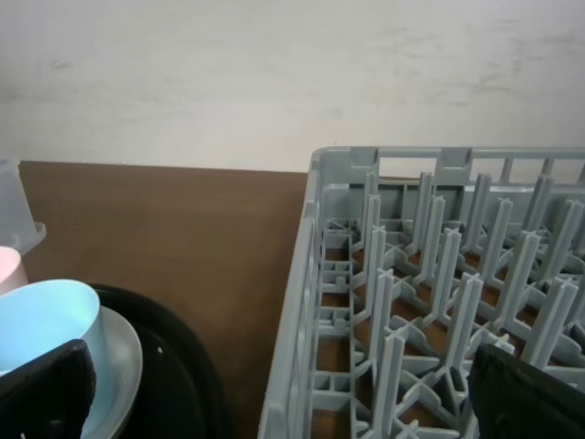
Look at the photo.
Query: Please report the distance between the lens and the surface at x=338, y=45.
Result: 0.538 metres
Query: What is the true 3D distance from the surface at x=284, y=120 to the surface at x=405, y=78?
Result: 0.181 metres
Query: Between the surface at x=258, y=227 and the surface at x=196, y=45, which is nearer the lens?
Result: The surface at x=258, y=227
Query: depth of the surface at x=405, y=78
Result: 0.543 metres
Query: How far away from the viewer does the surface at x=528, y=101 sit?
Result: 0.529 metres
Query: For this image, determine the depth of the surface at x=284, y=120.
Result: 0.603 metres
